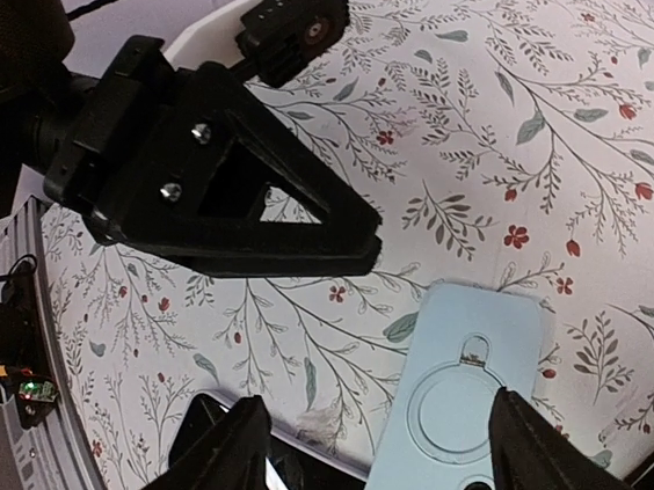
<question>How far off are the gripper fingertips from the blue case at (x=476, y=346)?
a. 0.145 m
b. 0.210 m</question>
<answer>a</answer>
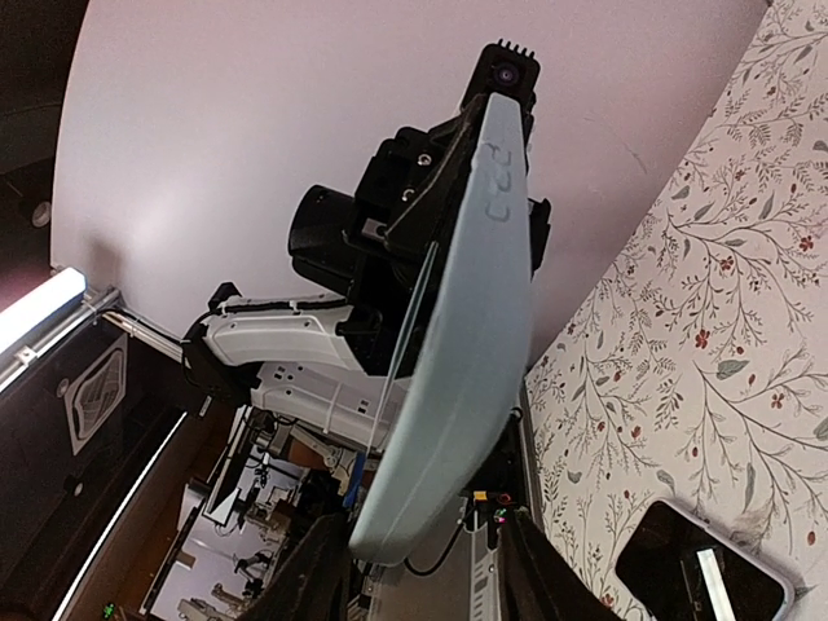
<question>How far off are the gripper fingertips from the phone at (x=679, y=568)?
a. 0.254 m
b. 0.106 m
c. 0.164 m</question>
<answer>a</answer>
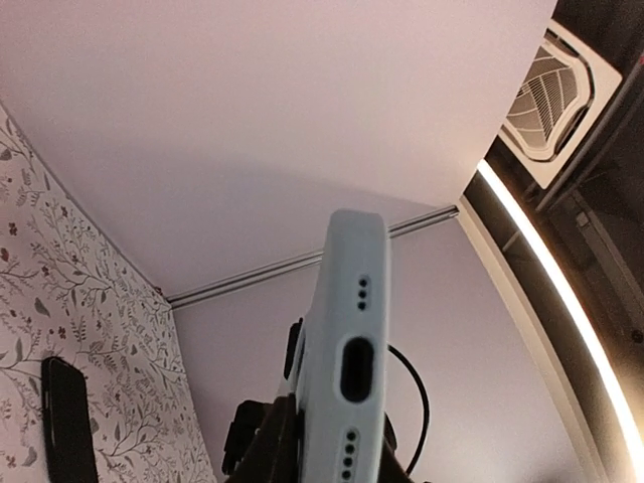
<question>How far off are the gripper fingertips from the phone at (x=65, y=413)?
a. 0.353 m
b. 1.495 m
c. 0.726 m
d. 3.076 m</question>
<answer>a</answer>
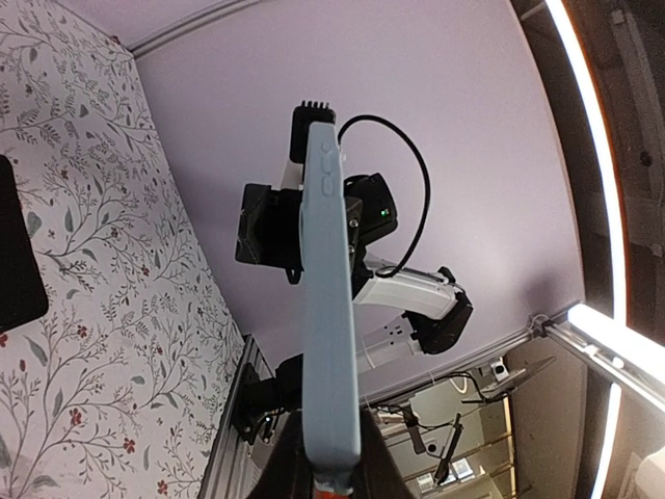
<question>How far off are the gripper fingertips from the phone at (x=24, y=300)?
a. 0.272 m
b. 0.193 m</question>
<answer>a</answer>
